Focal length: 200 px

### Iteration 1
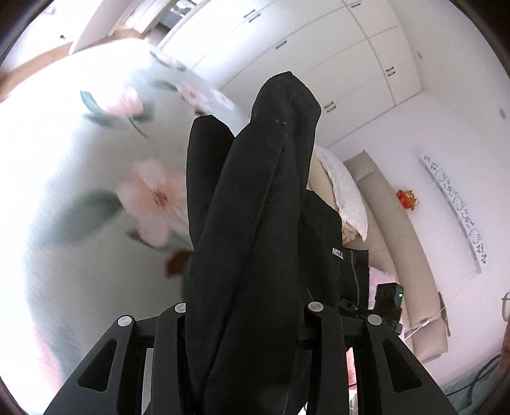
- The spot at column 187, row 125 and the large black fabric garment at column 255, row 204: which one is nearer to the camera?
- the large black fabric garment at column 255, row 204
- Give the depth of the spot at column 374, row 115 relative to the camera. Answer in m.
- 1.9 m

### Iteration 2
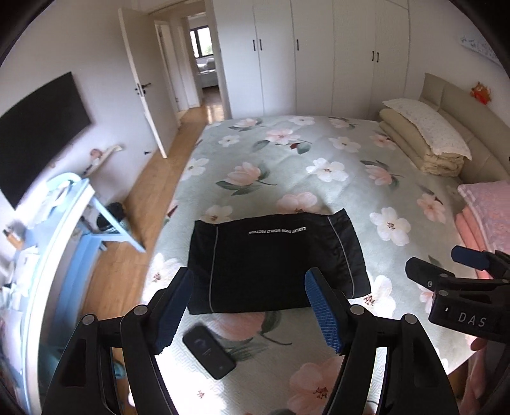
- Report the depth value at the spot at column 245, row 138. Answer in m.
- 1.2 m
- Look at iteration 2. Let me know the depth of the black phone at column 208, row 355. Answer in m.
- 0.4 m
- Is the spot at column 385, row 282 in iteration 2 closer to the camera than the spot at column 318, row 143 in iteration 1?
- yes
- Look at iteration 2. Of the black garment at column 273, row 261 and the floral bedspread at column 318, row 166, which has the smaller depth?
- the black garment
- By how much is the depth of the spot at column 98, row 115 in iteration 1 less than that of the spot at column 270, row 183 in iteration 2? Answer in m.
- 0.6 m
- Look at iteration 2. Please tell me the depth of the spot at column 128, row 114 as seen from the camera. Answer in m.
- 1.6 m
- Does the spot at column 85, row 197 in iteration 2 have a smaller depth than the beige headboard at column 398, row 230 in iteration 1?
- yes
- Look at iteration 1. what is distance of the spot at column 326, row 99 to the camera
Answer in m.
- 1.8 m
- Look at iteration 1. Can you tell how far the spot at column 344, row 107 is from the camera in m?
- 1.8 m
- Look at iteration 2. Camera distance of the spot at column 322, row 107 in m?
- 1.9 m
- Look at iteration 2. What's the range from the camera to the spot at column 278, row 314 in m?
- 0.5 m
